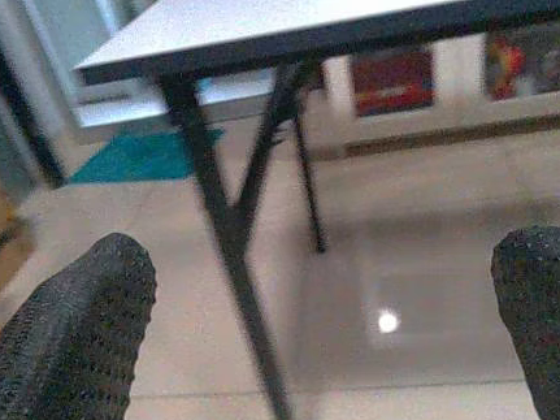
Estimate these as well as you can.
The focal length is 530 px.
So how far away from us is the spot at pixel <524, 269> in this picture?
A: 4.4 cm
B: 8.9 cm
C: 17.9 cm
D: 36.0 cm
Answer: B
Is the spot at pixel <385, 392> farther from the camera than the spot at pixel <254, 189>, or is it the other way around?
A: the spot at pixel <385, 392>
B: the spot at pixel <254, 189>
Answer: A
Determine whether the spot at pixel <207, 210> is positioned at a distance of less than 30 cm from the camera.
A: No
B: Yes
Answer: A
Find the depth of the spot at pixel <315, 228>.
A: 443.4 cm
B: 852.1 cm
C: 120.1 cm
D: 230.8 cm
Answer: C
